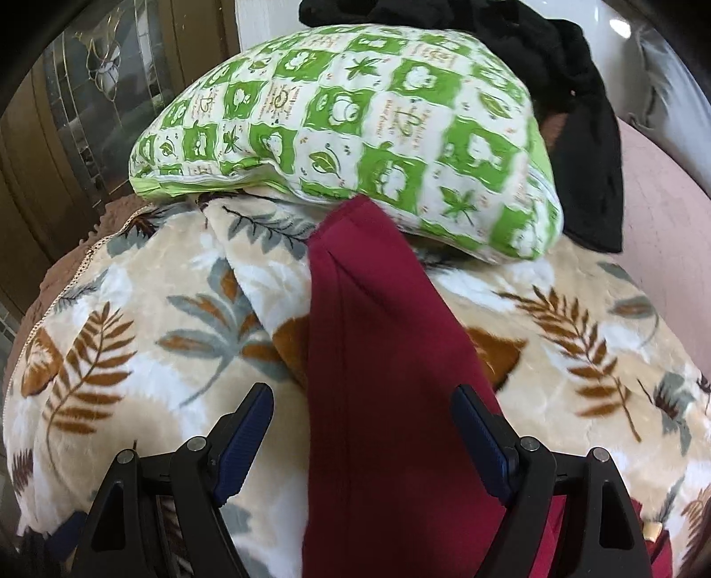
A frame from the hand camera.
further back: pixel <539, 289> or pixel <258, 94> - Pixel <539, 289>
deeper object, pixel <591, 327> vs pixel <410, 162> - Pixel <591, 327>
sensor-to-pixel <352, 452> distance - 139 mm
